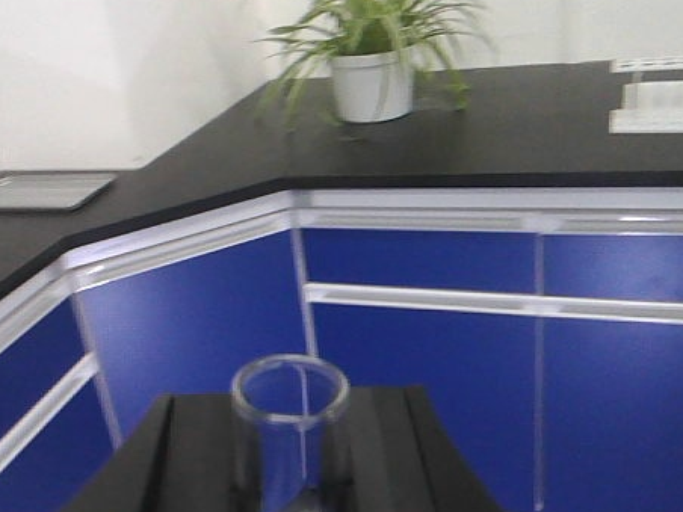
Depth estimate for the point at (x=633, y=52), please. Answer in cm. Answer in JSON.
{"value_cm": 165}

Is the separation between the point at (x=665, y=240) and the camera under 200 cm? Answer in JSON.
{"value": true}

If I'm looking through this camera, how far away is the point at (x=284, y=508)? Answer in cm. Answer in JSON.
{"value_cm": 10}

Estimate the distance from the camera to the point at (x=582, y=230). Answer in cm. Answer in JSON.
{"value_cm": 113}

Compared with the point at (x=506, y=308), is the point at (x=544, y=20) closer to the camera? Answer in JSON.
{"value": false}

How far is the point at (x=284, y=508) away from the point at (x=633, y=52)? Answer in cm. Answer in JSON.
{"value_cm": 174}

what depth is the point at (x=29, y=127) at
Answer in cm. Answer in JSON.
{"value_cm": 132}

